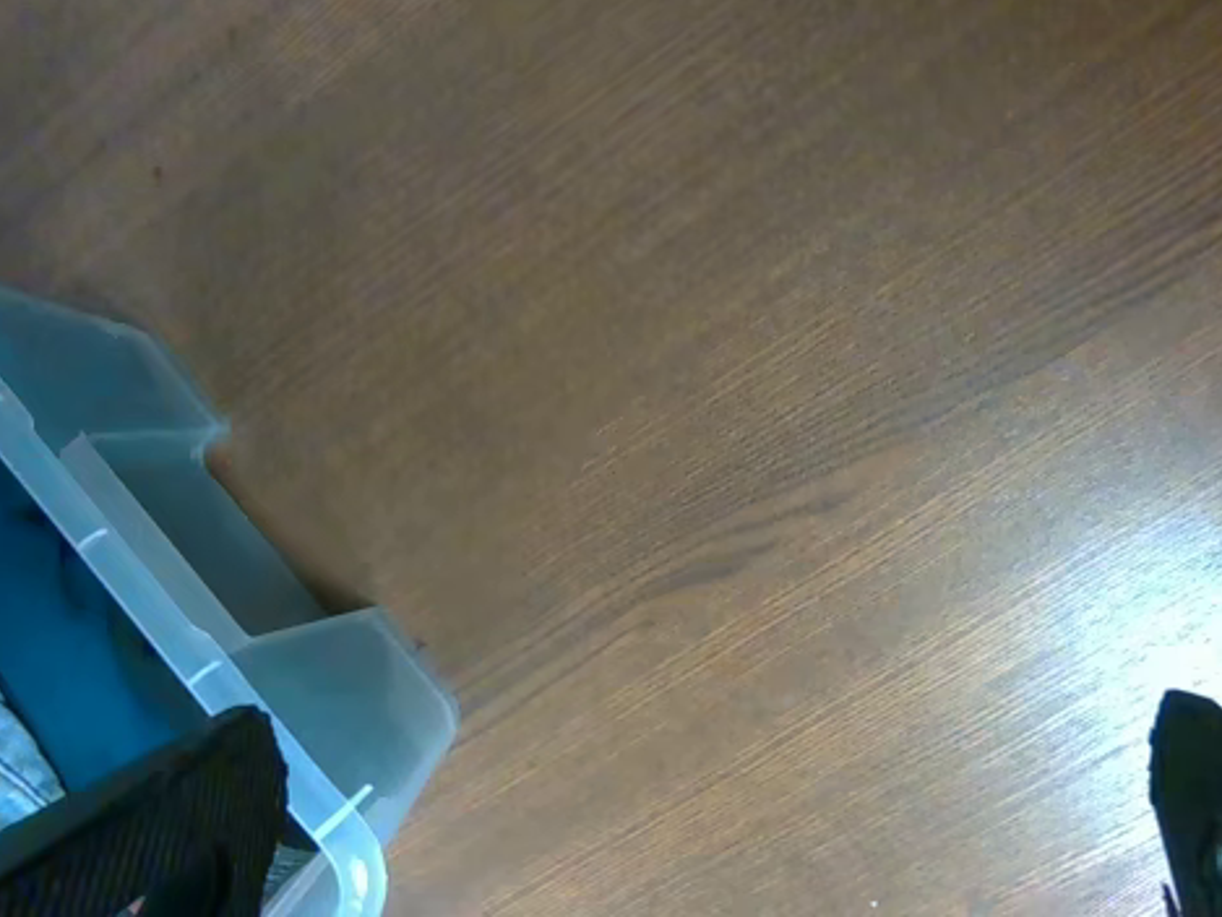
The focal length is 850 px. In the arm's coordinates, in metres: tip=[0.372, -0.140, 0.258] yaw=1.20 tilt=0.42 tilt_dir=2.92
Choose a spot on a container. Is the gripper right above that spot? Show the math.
Container: at (79, 399)
Going straight down, the gripper lands at: (728, 517)
Offset right in the picture ≈ -0.216 m
Offset up in the picture ≈ 0.046 m
Picture right, in the arm's axes = (cos(yaw), sin(yaw)) = (cos(1.20), sin(1.20)) = (0.362, 0.932)
Picture up, in the arm's axes = (-sin(yaw), cos(yaw)) = (-0.932, 0.362)
Move = offset right * picture right + offset up * picture up = -0.216 * (0.362, 0.932) + 0.046 * (-0.932, 0.362) = (-0.121, -0.185) m
Goal = tip + move = (0.372, -0.140) + (-0.121, -0.185) = (0.251, -0.325) m
Length of the move = sqrt((-0.121)^2 + (-0.185)^2) = 0.221 m
Lined up (within 0.02 m)? 0.221 >= 0.02, so no
